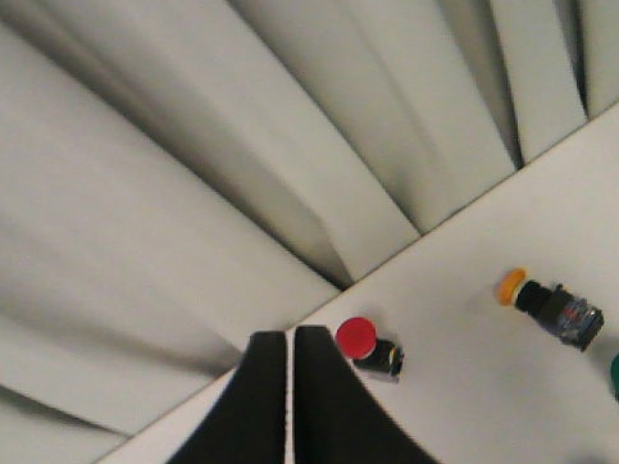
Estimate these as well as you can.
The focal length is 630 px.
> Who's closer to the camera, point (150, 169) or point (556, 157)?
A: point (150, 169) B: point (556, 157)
A
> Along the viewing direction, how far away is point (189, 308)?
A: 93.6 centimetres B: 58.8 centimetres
B
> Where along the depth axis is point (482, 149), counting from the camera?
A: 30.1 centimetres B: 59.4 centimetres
B
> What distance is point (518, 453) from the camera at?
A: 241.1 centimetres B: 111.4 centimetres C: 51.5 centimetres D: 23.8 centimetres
C
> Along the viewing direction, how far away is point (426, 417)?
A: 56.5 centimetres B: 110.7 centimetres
A
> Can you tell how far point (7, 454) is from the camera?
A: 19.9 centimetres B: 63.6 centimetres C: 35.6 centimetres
B
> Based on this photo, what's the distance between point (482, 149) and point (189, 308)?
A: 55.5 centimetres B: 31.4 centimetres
B
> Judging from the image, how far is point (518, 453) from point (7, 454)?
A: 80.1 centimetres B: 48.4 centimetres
B
